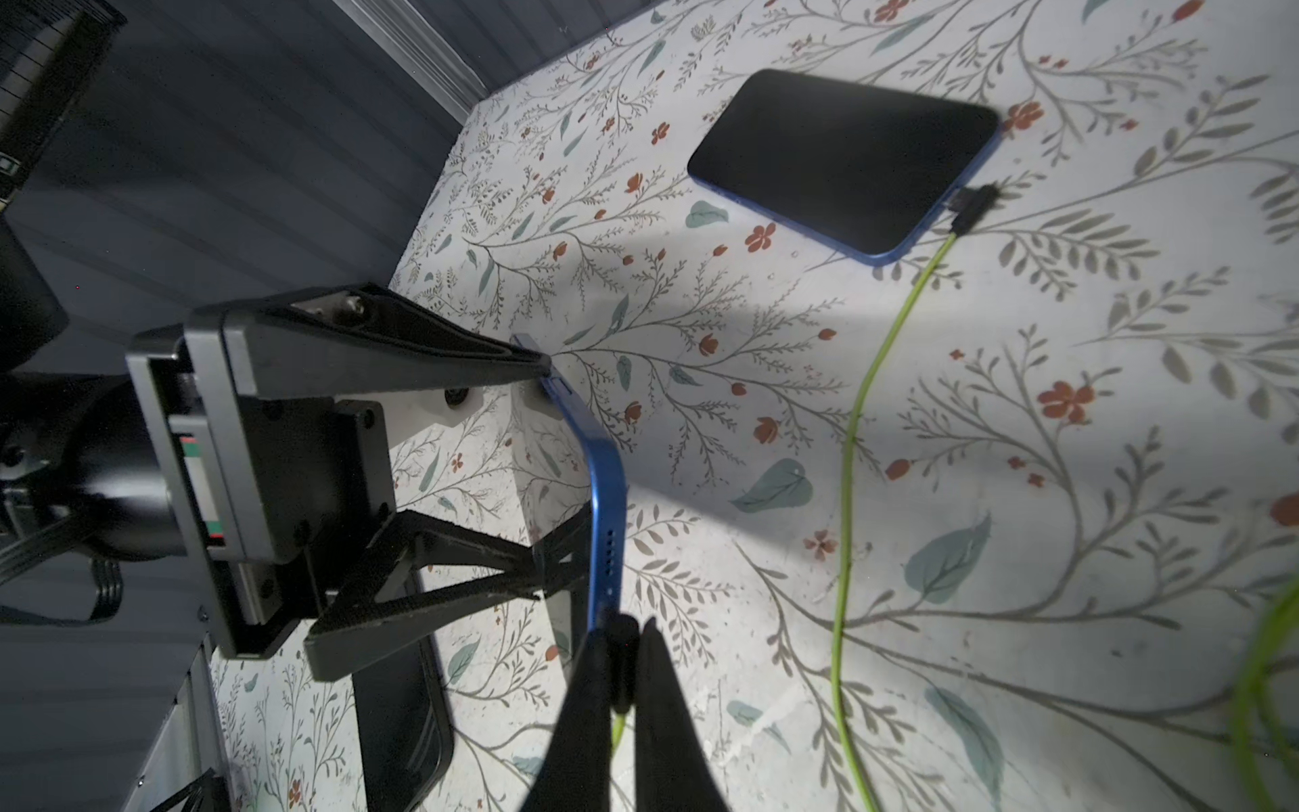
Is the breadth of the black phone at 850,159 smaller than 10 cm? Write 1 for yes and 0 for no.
1
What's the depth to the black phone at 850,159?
Approximately 21.5 cm.
